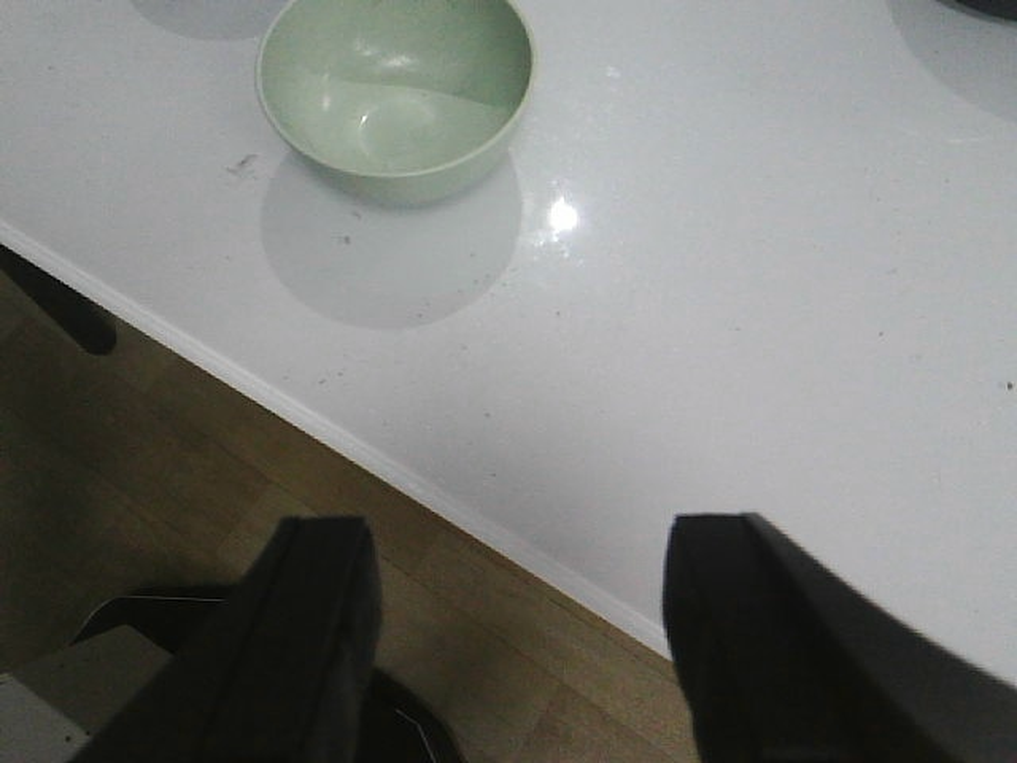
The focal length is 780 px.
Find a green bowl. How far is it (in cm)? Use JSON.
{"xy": [401, 94], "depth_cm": 44.5}
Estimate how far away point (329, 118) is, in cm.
42.0
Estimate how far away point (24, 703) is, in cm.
67.2
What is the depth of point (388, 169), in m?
0.424
